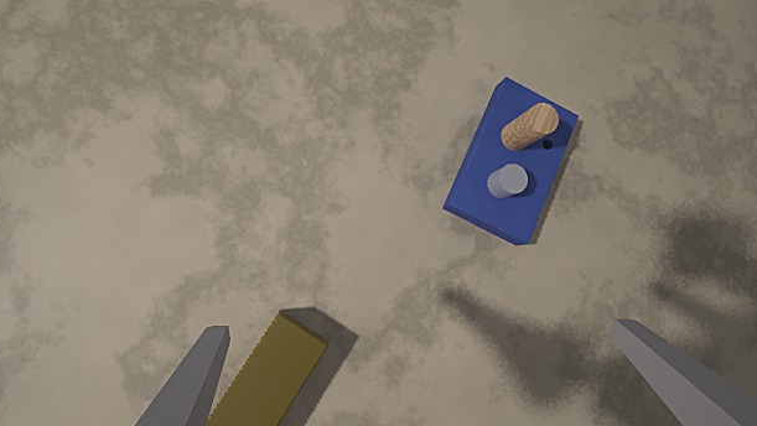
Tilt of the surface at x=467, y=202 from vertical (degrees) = 90
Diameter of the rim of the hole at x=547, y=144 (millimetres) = 6
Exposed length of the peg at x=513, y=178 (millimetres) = 13
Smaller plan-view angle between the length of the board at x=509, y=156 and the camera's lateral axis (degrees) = 65
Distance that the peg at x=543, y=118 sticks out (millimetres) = 27
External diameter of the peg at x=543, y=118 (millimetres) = 16
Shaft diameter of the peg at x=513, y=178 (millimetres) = 16
